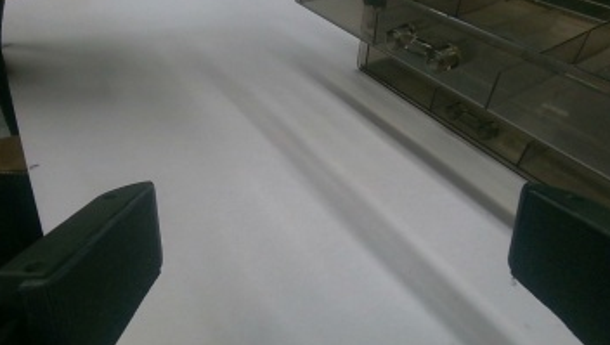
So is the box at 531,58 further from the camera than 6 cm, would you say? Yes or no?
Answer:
Yes
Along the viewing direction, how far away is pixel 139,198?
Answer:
~8.1 cm
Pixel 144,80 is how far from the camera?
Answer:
~29.5 cm
